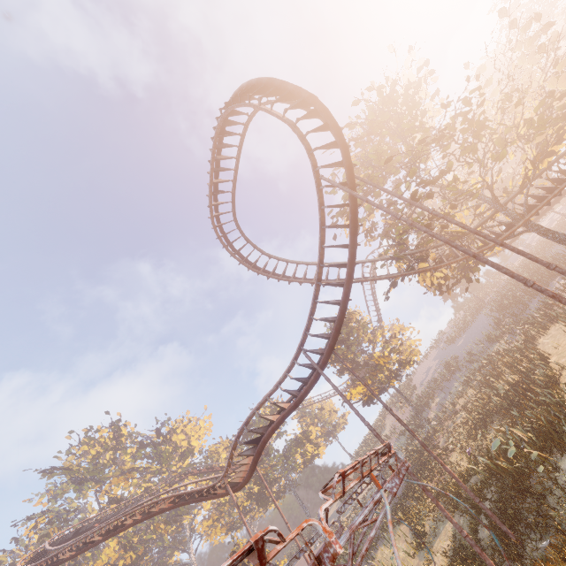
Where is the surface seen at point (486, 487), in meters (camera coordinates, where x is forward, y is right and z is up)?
(11.91, 8.58, -8.62)

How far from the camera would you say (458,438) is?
76.8 feet

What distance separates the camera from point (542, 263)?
8422mm

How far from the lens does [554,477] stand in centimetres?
917

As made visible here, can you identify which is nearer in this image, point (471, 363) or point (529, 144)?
point (529, 144)

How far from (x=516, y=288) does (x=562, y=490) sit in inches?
1555

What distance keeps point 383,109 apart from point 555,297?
1783 centimetres

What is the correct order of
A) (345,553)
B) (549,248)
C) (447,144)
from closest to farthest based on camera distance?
(447,144), (345,553), (549,248)

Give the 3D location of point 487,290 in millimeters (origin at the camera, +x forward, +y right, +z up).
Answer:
(59250, 42864, -1574)

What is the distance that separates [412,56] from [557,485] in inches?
989

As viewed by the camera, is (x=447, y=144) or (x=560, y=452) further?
(x=447, y=144)

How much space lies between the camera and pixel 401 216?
9438 mm

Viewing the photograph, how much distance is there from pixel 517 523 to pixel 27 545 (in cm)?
9620

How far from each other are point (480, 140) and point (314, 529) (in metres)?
50.5

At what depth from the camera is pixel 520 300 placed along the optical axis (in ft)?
107

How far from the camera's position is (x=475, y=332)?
1720 inches

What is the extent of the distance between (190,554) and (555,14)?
304 feet

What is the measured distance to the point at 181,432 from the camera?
56.1 metres

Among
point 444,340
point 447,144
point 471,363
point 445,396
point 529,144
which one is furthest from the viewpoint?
point 444,340

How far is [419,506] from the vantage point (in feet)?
63.0

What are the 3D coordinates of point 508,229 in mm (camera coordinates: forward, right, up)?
(18047, 14353, 3412)

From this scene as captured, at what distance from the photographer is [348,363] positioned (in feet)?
120

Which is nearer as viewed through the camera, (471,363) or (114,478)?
(471,363)
